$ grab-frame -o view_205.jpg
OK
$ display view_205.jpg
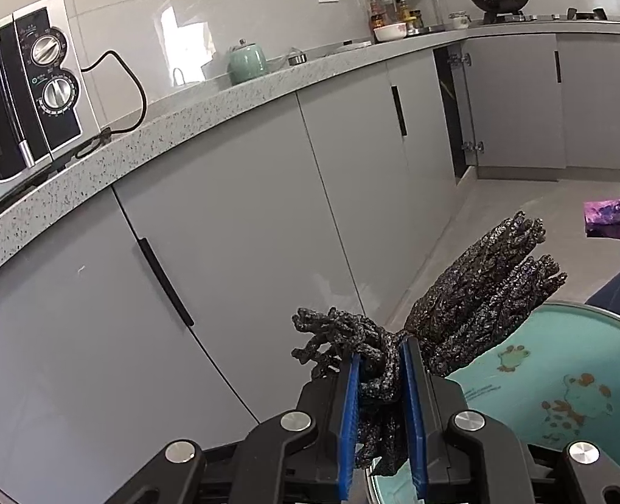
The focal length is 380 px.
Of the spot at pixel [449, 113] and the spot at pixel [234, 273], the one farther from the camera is the spot at pixel [449, 113].
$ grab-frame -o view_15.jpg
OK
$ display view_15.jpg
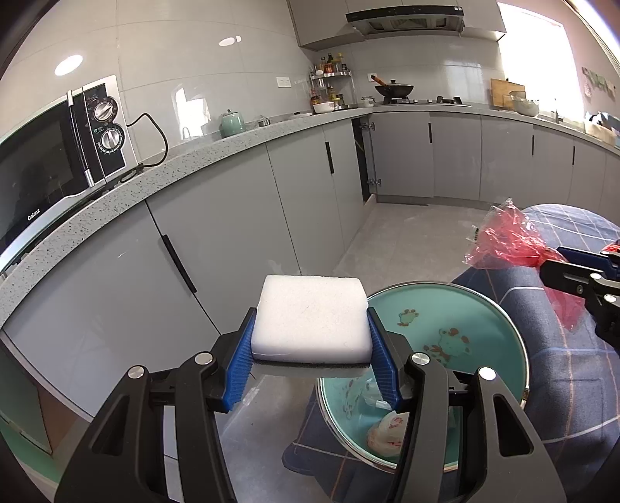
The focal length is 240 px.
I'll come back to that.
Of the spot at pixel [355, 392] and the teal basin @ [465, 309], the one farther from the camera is the spot at pixel [355, 392].
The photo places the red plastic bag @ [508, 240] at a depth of 0.13 metres.
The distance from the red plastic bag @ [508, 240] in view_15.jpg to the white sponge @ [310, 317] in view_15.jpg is 0.15 metres.
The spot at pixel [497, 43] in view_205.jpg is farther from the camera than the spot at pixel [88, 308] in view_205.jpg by 0.92 metres.
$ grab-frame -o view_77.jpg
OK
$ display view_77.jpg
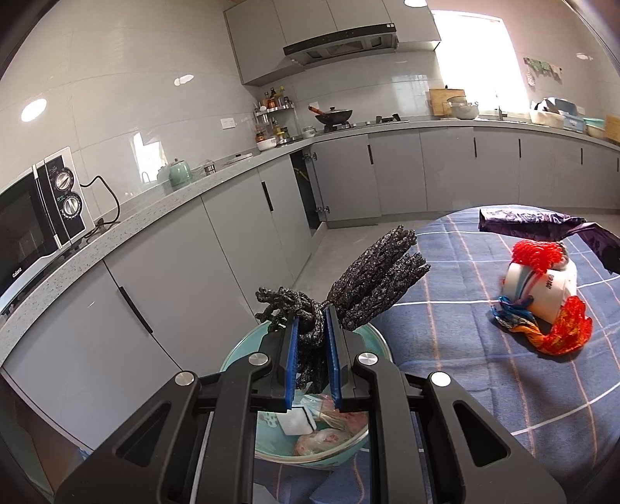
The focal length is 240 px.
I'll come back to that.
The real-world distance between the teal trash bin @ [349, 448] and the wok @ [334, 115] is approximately 1.98 metres.
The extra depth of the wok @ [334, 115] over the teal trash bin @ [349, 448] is 1.50 metres.
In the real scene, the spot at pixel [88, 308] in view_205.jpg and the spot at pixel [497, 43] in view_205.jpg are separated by 1.73 metres, point to point.
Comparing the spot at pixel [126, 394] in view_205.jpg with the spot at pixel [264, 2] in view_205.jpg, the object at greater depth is the spot at pixel [264, 2] in view_205.jpg.
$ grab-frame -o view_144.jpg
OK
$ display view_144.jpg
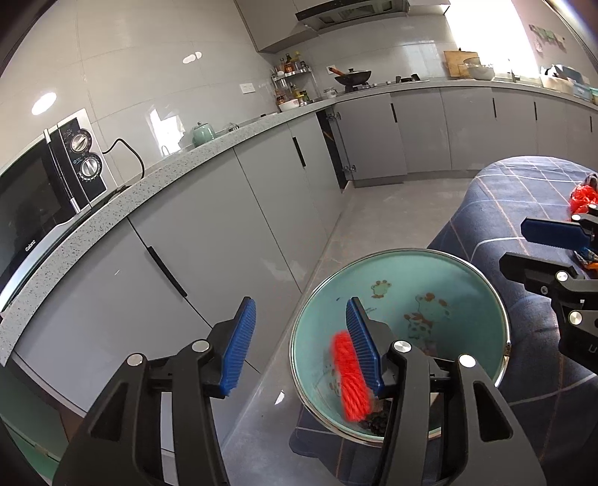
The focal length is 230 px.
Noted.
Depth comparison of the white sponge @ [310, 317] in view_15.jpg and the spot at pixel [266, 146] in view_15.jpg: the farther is the spot at pixel [266, 146] in view_15.jpg.
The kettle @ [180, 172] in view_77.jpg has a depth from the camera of 1.12 metres.
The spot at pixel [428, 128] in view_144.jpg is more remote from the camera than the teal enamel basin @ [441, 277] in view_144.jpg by 1.09 metres.
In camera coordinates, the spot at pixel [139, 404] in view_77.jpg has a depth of 0.41 metres.
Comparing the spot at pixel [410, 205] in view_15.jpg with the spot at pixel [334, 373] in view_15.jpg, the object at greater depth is the spot at pixel [410, 205] in view_15.jpg.
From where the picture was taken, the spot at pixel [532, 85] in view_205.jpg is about 1.35 metres away.
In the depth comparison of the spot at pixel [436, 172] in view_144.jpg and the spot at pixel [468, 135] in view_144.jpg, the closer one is the spot at pixel [468, 135] in view_144.jpg.
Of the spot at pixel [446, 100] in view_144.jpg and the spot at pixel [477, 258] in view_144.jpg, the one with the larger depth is the spot at pixel [446, 100] in view_144.jpg.
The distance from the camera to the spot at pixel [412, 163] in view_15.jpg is 1.56 metres.
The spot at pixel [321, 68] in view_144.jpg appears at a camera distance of 1.73 metres.
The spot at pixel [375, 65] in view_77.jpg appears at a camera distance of 1.62 metres.
